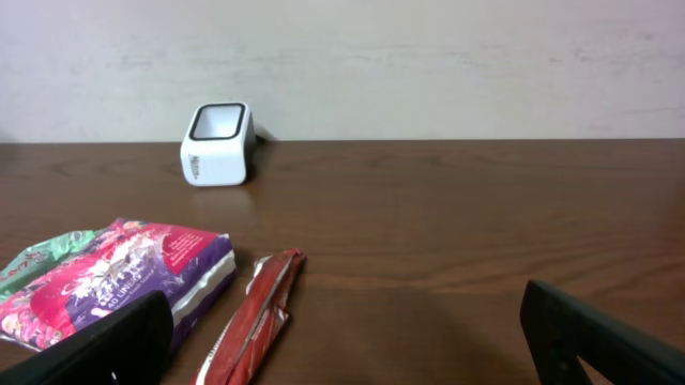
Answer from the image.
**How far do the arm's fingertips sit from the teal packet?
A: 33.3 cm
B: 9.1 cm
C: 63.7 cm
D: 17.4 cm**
A

